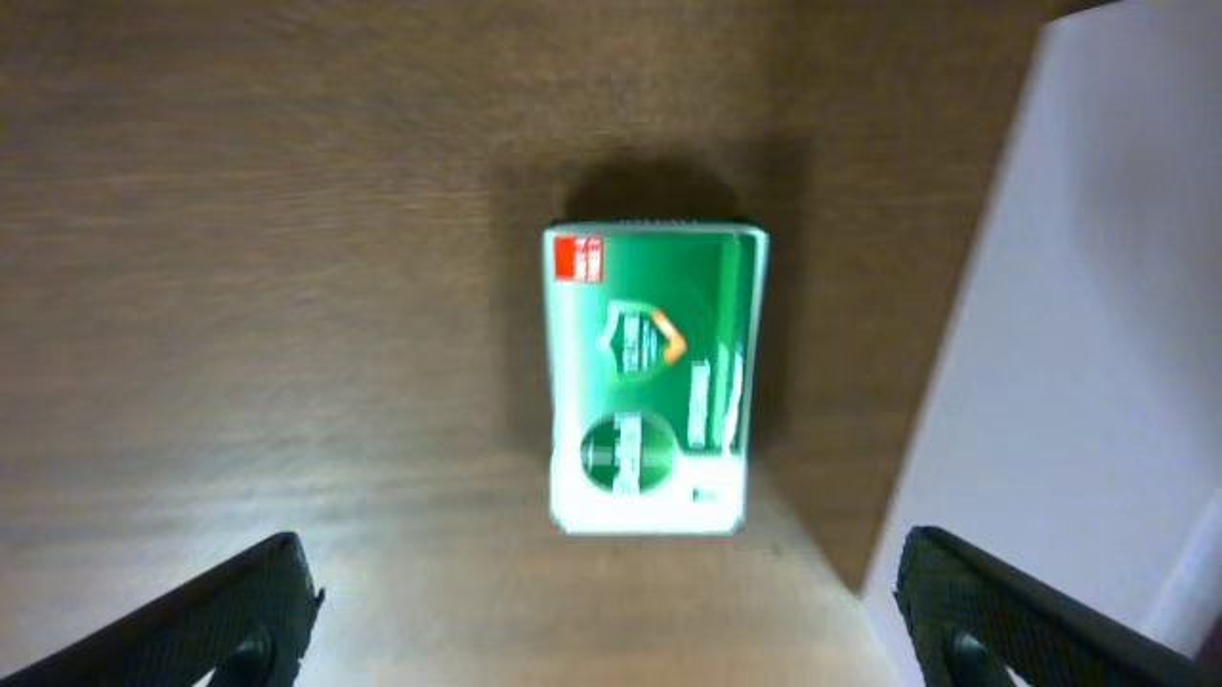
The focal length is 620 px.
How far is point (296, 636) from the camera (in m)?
0.092
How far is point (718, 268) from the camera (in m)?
0.154
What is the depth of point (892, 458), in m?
0.202
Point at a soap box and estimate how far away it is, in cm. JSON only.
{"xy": [650, 374], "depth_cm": 16.3}
